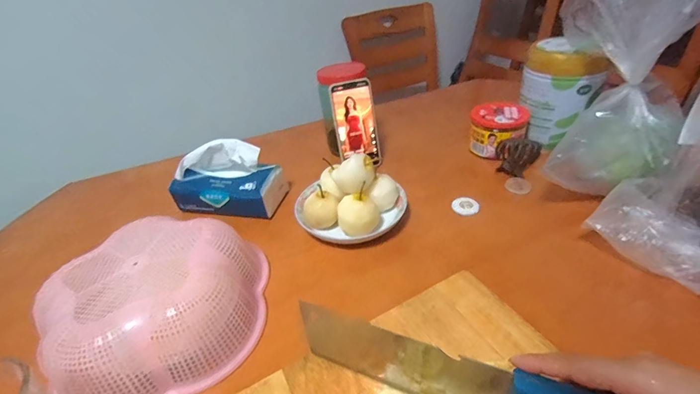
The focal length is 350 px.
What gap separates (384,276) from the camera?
1.516ft

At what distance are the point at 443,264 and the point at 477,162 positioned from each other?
0.28 metres

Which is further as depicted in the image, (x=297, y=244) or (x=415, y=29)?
(x=415, y=29)

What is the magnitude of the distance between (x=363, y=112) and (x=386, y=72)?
91.1 centimetres

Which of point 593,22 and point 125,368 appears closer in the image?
point 125,368

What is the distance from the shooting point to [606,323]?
395mm

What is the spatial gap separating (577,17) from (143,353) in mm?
703

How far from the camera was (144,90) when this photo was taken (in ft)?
4.37

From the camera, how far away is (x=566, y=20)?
0.54 m

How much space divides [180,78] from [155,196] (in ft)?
2.90

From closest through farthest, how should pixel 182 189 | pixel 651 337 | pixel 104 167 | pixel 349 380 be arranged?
pixel 349 380 < pixel 651 337 < pixel 182 189 < pixel 104 167

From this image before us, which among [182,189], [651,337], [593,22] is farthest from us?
[182,189]

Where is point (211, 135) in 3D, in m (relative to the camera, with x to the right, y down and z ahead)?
(-0.589, -0.263, 1.499)

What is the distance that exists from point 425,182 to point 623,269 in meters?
0.30

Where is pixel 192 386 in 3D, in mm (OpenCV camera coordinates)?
(-164, 198, 368)

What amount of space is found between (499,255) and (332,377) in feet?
0.91

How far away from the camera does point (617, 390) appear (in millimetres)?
217

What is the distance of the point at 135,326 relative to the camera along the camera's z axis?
335 mm

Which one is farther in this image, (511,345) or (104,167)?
(104,167)

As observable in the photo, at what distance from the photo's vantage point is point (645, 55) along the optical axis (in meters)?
0.45

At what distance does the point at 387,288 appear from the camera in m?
0.45

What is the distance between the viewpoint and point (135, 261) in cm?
40.2

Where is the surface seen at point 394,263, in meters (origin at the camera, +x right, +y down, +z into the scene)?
(0.060, 0.089, 0.471)
